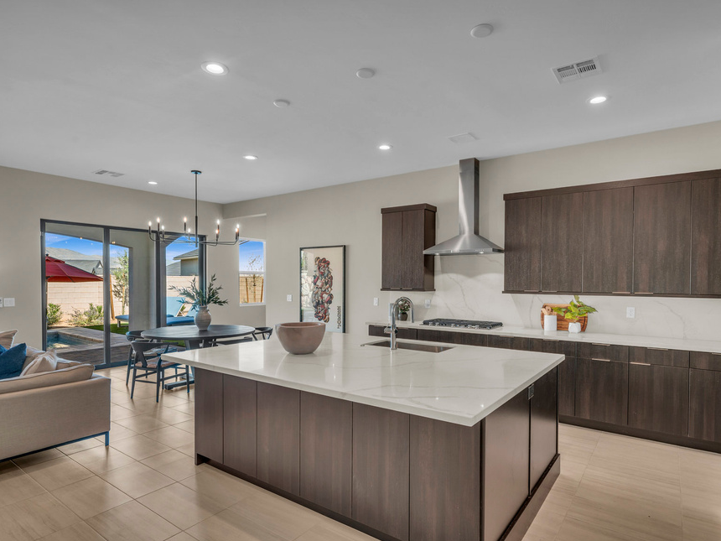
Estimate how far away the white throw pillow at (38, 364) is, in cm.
323.6
